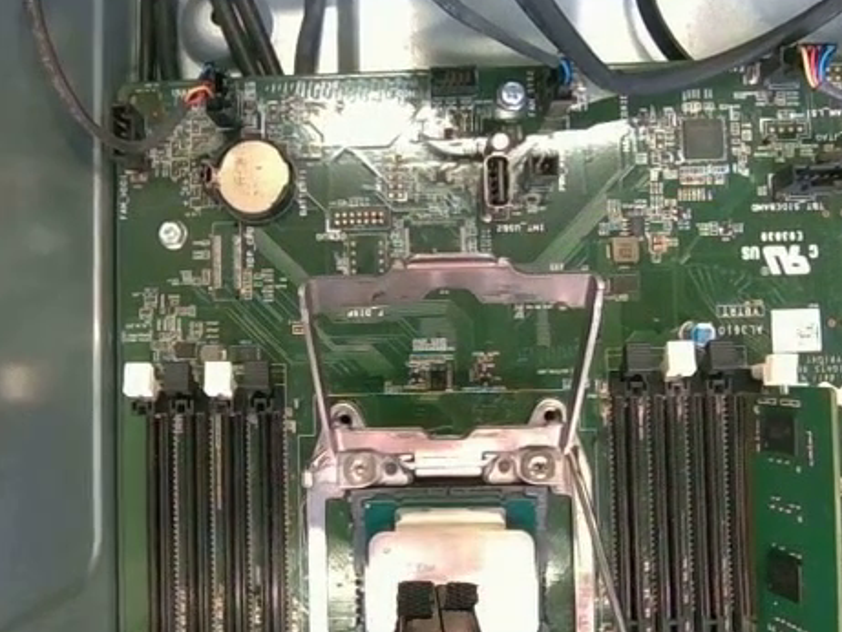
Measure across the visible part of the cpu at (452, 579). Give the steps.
Real size ≈ 4.4 cm
Opposite edges: (364, 579), (537, 579)
Size in pixels = 537 − 364 = 173 px
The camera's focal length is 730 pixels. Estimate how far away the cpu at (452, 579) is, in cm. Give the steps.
Depth = focal length × real size / size in pixels = 730 × 4.4 / 173 = 18.6 cm
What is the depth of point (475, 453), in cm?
18.8
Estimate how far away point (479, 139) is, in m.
0.199
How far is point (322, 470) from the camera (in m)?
0.193
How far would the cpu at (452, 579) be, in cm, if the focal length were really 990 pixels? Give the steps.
Depth = focal length × real size / size in pixels = 990 × 4.4 / 173 = 25.2 cm
